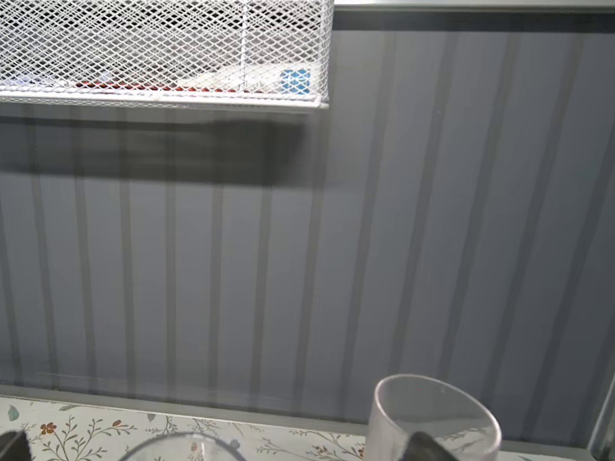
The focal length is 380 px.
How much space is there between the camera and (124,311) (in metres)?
0.452

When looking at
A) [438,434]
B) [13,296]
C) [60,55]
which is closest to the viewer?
[438,434]

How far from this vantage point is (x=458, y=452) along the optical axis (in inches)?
7.95

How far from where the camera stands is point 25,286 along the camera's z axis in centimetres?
42.9

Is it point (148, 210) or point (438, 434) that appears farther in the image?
point (148, 210)

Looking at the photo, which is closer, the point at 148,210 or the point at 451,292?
the point at 148,210

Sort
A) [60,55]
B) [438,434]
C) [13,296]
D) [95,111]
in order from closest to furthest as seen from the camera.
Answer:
[438,434]
[60,55]
[95,111]
[13,296]

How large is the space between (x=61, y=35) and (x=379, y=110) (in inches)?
12.25

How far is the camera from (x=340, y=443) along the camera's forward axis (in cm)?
45.8

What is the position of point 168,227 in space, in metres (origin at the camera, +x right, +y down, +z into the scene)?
(-0.168, -0.004, 0.431)

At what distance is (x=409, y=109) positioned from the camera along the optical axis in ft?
1.413

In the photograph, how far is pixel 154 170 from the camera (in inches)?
16.25

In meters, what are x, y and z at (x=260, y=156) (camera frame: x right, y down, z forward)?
(-0.056, -0.077, 0.424)

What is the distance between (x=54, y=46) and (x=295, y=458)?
450 mm

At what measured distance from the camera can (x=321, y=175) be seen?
1.436 ft

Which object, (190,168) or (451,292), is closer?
(190,168)

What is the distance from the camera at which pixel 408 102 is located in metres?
0.429

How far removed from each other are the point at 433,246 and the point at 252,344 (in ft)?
0.787

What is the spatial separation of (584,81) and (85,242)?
1.817 feet

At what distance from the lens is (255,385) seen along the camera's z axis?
0.496m

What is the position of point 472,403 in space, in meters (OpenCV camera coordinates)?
(0.079, 0.082, 0.215)

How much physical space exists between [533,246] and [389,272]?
150mm

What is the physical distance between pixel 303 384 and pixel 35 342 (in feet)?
1.214
